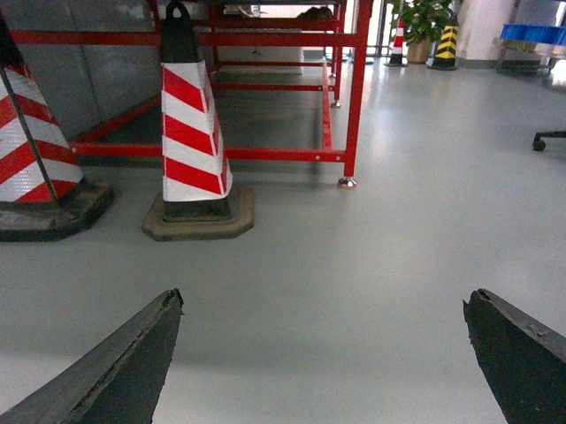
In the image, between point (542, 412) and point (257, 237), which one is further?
point (257, 237)

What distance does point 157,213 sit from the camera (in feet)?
4.030

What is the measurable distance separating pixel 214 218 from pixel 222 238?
0.082m

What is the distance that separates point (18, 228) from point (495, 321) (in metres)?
1.350

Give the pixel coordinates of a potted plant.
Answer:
(424, 18)

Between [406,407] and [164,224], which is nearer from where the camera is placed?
[406,407]

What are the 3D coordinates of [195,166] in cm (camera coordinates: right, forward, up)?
(-28.9, 112.2, 16.5)

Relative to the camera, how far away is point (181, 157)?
43.59 inches

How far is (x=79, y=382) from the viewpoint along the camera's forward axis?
67mm

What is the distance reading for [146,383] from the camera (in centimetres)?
8.3

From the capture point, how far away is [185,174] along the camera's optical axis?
1.129m

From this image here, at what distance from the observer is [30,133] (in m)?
1.069

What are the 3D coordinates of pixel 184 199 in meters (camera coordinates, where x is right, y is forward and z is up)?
(-0.337, 1.162, 0.063)

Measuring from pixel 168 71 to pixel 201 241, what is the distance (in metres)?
0.516

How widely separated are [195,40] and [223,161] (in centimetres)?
37.3

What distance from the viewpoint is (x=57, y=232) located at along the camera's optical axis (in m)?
1.125

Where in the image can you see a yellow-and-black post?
(447,45)

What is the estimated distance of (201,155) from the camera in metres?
1.109

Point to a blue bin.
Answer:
(535, 34)

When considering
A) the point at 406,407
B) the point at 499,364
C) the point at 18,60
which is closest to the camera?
the point at 499,364
